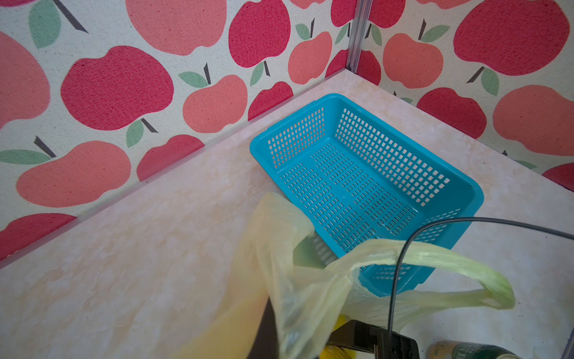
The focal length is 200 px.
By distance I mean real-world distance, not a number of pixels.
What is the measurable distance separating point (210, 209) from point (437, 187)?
0.465 meters

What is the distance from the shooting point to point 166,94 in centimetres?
45.6

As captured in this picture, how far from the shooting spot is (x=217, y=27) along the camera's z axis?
44.3 centimetres

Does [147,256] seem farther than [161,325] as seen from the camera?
Yes

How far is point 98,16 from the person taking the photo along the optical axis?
1.076 feet

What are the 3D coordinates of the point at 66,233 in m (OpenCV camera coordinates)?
(-0.474, 0.120, 0.442)

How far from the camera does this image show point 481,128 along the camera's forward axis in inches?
21.89

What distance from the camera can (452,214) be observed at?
332mm

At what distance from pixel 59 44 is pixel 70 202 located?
1.032ft

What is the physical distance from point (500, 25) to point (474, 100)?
15.8 centimetres

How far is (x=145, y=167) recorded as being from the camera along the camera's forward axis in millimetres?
521

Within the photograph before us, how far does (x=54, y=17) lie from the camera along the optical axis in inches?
11.87

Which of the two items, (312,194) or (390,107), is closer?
(312,194)

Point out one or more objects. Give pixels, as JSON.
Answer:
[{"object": "yellow-green loop handle", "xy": [450, 261]}]

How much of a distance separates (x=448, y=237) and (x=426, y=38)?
0.538 m

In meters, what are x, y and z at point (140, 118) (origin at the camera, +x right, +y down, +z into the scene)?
(-0.319, -0.119, 0.450)

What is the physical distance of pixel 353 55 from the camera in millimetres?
738

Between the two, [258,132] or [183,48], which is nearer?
[183,48]
